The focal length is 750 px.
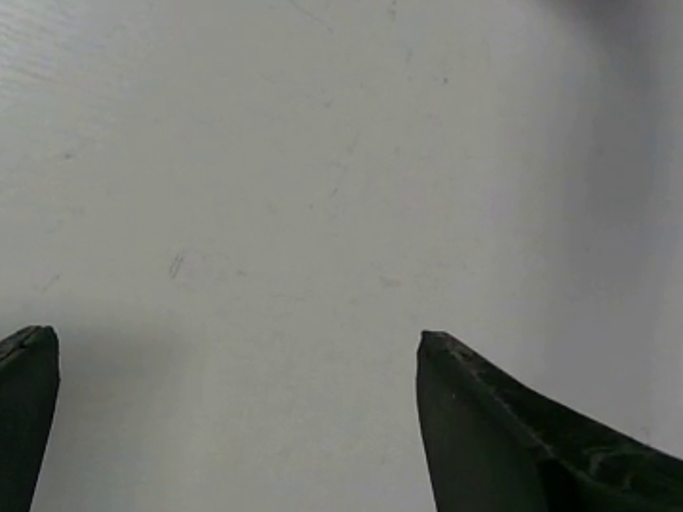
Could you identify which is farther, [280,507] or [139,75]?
[280,507]

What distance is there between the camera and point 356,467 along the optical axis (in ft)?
1.010

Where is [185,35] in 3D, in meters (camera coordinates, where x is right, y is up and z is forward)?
(-0.045, 0.063, 0.211)

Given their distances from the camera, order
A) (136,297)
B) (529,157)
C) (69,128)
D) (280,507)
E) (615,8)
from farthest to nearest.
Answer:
(615,8), (529,157), (280,507), (136,297), (69,128)

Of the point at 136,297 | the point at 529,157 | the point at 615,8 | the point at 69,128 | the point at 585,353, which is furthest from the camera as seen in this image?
the point at 585,353

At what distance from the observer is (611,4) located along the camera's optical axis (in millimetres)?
385

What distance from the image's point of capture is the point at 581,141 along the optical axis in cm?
38.9

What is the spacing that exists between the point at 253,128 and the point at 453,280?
13.2cm

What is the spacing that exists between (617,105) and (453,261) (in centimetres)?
15.0

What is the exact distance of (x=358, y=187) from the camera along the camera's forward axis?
27.6 centimetres

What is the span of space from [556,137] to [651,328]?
0.192 meters

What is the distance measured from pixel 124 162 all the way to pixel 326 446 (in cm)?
14.3

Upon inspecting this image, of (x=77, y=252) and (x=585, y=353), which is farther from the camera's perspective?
(x=585, y=353)

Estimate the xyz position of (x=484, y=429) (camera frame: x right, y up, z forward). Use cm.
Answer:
(1.9, -2.4, 10.5)

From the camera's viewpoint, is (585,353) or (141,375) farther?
(585,353)

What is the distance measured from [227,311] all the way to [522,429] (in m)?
0.158

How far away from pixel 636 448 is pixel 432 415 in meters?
0.049

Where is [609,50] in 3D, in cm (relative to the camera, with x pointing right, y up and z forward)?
(13.4, 10.3, 39.2)

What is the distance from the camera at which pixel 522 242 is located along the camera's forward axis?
0.366 metres

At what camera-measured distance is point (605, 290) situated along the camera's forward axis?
44.1cm

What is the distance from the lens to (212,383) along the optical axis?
0.242 meters

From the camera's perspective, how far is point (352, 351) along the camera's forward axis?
0.291 meters

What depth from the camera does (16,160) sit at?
0.595 ft
